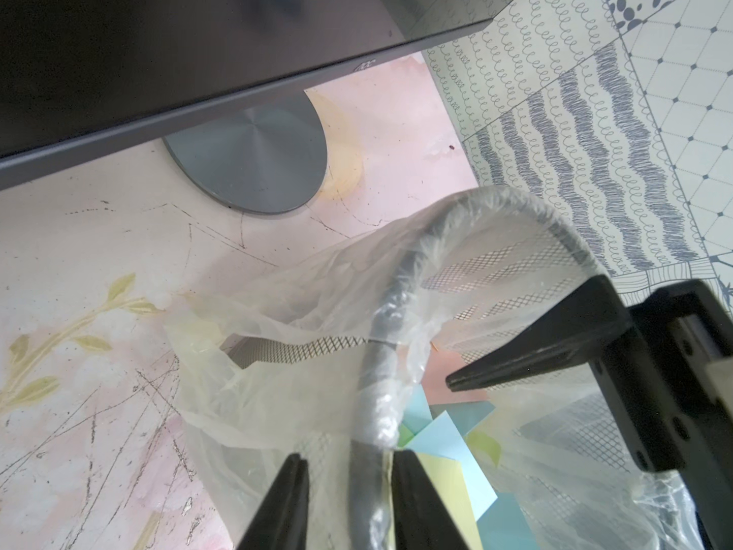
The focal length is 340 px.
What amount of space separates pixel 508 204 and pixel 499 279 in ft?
0.274

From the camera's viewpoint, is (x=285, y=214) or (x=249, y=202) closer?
(x=249, y=202)

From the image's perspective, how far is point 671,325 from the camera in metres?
0.147

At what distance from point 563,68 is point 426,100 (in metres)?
0.235

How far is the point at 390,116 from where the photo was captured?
55.6 centimetres

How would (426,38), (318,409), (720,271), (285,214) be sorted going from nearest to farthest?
(318,409), (426,38), (285,214), (720,271)

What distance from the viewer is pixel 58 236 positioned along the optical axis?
263 mm

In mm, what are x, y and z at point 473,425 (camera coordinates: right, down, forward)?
(77, 103, 253)

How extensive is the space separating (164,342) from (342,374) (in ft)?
0.849

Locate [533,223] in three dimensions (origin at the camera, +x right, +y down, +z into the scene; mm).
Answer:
(87, -25, 185)

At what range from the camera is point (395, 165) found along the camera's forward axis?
0.535 m

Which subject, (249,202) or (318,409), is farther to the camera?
(249,202)

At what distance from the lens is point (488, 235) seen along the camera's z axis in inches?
7.30

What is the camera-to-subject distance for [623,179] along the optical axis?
614 mm

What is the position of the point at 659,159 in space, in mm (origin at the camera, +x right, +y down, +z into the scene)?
(468, -173, 573)

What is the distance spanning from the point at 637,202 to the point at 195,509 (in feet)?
2.484

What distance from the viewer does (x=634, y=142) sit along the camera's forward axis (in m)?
0.587

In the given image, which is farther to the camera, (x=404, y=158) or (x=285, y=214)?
(x=404, y=158)

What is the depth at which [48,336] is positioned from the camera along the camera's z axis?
246 millimetres

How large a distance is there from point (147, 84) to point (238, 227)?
24.1cm

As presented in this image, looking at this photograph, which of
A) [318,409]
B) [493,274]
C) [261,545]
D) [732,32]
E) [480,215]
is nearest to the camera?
[261,545]

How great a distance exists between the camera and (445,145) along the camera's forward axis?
651 millimetres

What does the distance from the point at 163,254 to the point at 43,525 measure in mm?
200
